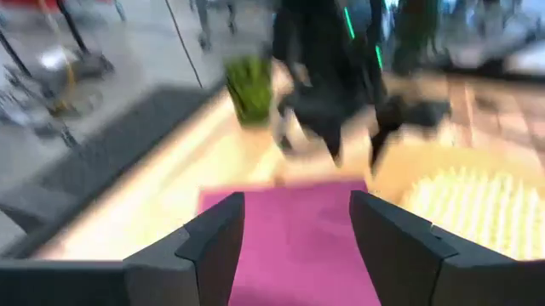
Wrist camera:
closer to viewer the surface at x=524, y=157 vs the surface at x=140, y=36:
the surface at x=524, y=157
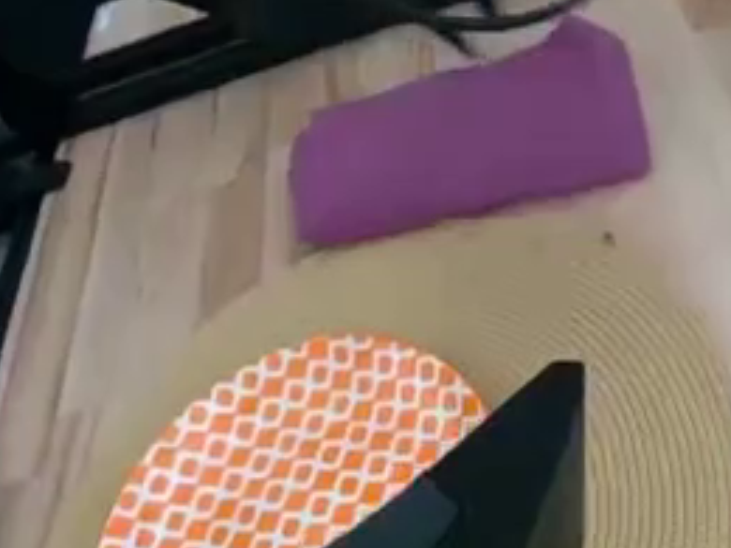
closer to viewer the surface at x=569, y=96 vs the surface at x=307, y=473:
the surface at x=307, y=473
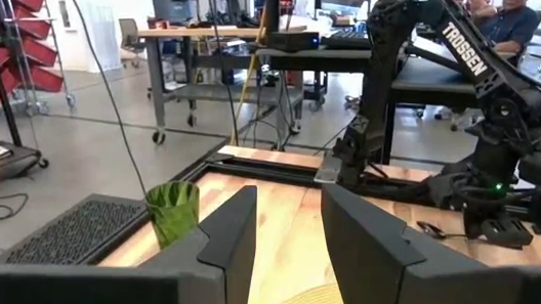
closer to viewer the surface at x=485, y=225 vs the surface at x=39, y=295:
the surface at x=39, y=295
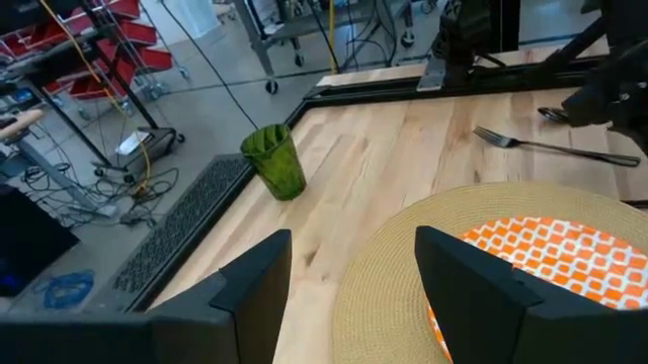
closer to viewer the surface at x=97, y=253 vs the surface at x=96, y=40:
the surface at x=97, y=253
